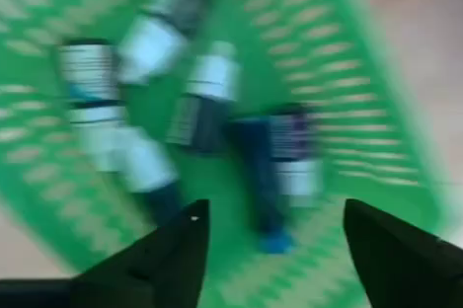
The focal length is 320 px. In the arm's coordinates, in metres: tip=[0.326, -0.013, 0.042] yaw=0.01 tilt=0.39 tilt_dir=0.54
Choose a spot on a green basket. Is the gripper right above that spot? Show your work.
Green basket: pixel (3, 16)
Going straight down, the gripper lands at: (235, 179)
Error right in the image: about -0.088 m
Error up in the image: about 0.069 m
Image right, in the arm's axes = (cos(yaw), sin(yaw)) = (cos(0.01), sin(0.01)) = (1.000, 0.010)
Image up, in the arm's axes = (-sin(yaw), cos(yaw)) = (-0.010, 1.000)
Move = error right * image right + error up * image up = -0.088 * (1.000, 0.010) + 0.069 * (-0.010, 1.000) = (-0.089, 0.068) m
Target = tip + move = (0.326, -0.013) + (-0.089, 0.068) = (0.237, 0.055) m
Distance to move = sqrt((-0.089)^2 + 0.068^2) = 0.112 m
Lined up (within 0.02 m)? 0.112 >= 0.02, so no
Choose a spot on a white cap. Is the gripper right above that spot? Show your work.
White cap: pixel (211, 80)
Going straight down, the gripper lands at: (235, 179)
Error right in the image: about -0.011 m
Error up in the image: about 0.046 m
Image right, in the arm's axes = (cos(yaw), sin(yaw)) = (cos(0.01), sin(0.01)) = (1.000, 0.010)
Image up, in the arm's axes = (-sin(yaw), cos(yaw)) = (-0.010, 1.000)
Move = error right * image right + error up * image up = -0.011 * (1.000, 0.010) + 0.046 * (-0.010, 1.000) = (-0.011, 0.046) m
Target = tip + move = (0.326, -0.013) + (-0.011, 0.046) = (0.315, 0.033) m
Distance to move = sqrt((-0.011)^2 + 0.046^2) = 0.047 m
Lined up (within 0.02 m)? 0.047 >= 0.02, so no
